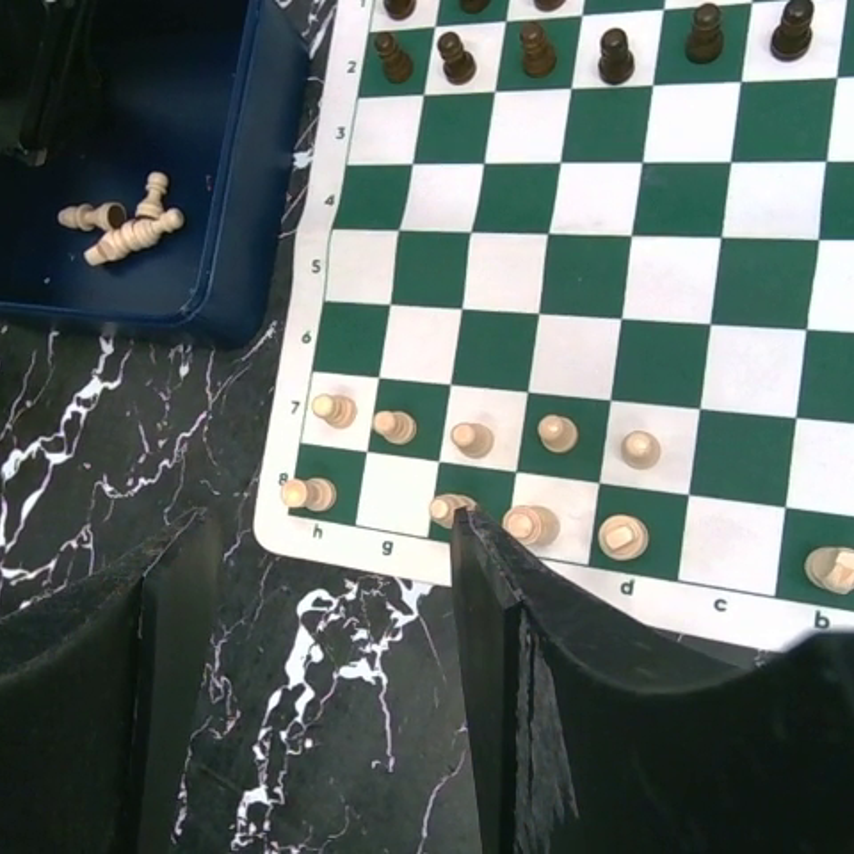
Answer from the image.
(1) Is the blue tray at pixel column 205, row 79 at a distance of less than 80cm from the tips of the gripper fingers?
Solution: Yes
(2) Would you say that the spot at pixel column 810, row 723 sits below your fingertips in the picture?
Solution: Yes
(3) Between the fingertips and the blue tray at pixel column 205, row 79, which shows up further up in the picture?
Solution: The blue tray at pixel column 205, row 79
